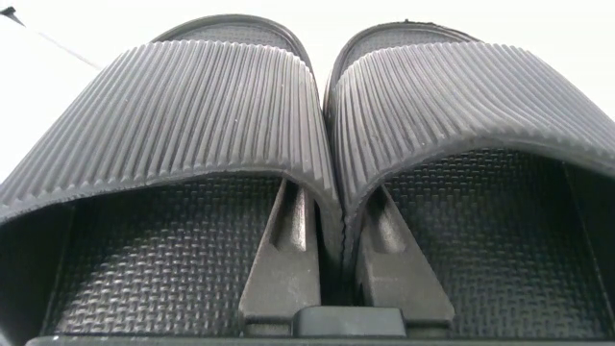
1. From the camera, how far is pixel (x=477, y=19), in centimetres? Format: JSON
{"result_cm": 35}
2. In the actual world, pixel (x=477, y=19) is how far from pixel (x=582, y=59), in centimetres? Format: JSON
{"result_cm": 12}
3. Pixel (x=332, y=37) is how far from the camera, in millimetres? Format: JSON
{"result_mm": 338}
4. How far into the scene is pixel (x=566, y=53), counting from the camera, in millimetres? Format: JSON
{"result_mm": 334}
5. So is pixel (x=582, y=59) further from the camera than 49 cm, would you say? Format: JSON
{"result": false}
